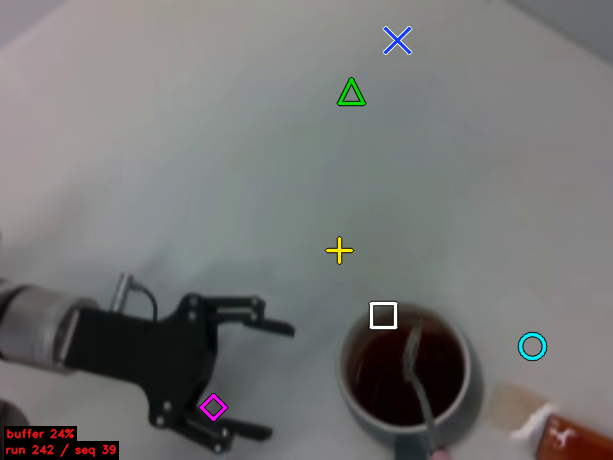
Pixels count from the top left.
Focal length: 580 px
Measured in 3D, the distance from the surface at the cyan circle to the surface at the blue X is 30.7 centimetres.
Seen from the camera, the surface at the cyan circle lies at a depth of 40.4 centimetres.
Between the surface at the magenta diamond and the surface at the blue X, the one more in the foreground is the surface at the magenta diamond.
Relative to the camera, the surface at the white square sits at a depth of 39.6 centimetres.
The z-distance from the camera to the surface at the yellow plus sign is 47.1 centimetres.
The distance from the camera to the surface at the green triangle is 53.9 centimetres.
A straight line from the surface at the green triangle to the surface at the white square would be 23.6 centimetres long.
